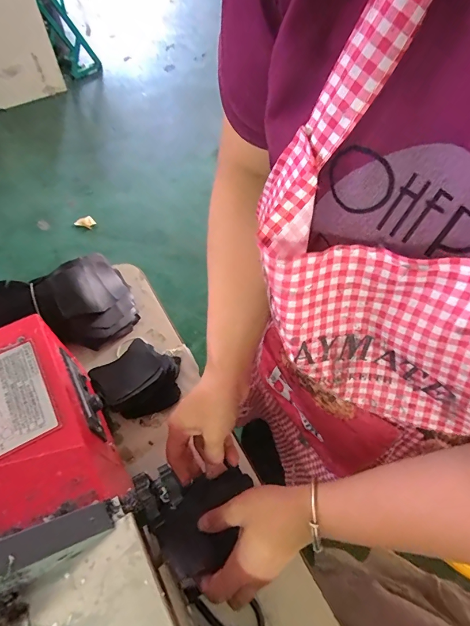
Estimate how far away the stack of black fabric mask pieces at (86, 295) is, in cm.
58.2
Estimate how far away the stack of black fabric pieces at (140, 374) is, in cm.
54.3
